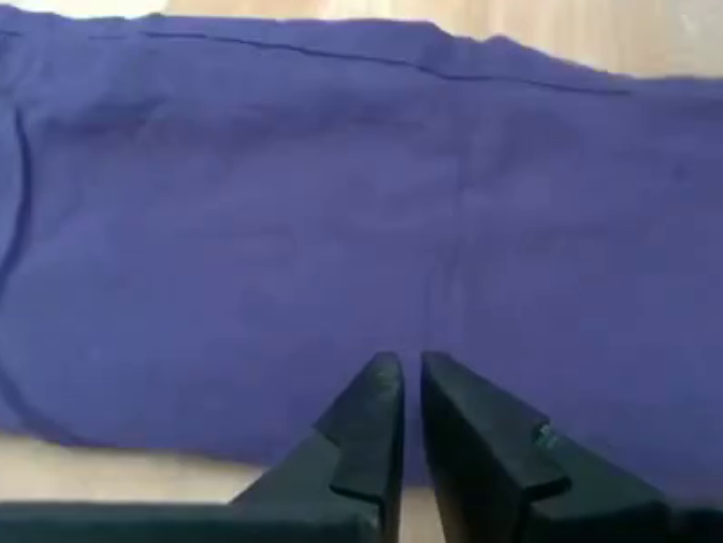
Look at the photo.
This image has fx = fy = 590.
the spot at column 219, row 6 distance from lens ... 0.193 meters.
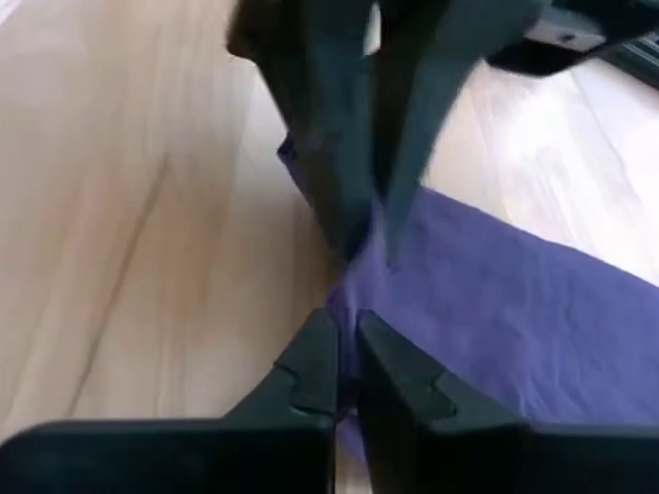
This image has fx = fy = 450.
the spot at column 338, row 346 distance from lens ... 0.084 meters.
